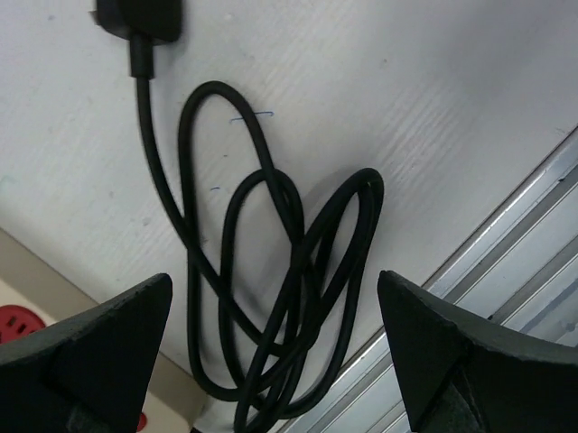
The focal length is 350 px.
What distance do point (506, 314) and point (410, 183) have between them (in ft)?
0.32

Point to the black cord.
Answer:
(141, 108)

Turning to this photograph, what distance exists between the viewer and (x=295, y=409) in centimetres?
22.2

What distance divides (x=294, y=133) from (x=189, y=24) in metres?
0.08

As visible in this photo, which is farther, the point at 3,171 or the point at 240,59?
the point at 3,171

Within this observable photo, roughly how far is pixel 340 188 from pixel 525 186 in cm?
10.1

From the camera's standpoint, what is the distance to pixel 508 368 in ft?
0.21

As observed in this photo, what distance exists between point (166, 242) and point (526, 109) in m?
0.21

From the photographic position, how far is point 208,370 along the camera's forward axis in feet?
0.75

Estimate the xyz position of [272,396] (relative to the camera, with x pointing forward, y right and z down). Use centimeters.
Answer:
(21.4, -1.4, 10.9)

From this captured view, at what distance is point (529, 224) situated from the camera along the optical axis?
189mm

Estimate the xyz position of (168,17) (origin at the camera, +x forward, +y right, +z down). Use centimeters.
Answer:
(16.2, -5.9, -9.4)

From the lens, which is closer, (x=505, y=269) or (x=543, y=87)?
(x=543, y=87)

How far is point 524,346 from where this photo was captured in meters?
0.07

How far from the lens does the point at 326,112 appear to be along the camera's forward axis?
185 millimetres

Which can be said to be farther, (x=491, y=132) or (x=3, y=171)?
(x=3, y=171)

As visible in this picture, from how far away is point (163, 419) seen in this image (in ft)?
0.66

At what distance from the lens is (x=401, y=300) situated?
12.1 cm
